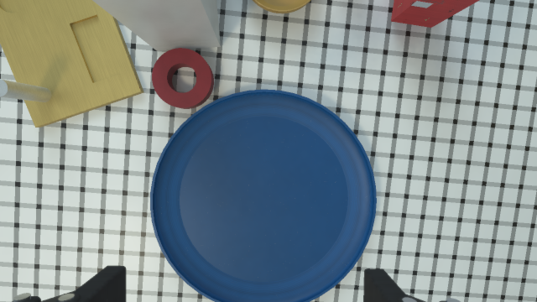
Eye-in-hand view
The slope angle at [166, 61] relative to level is 0 deg.
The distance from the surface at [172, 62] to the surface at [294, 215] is 8.8 inches.
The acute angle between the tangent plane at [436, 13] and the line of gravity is 0 deg.
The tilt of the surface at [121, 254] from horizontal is 0 deg.
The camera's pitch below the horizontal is 85 deg.
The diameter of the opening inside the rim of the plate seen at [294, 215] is 10.0 inches.
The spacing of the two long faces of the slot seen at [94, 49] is 1.2 inches.
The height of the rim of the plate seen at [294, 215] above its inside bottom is 0.6 inches.
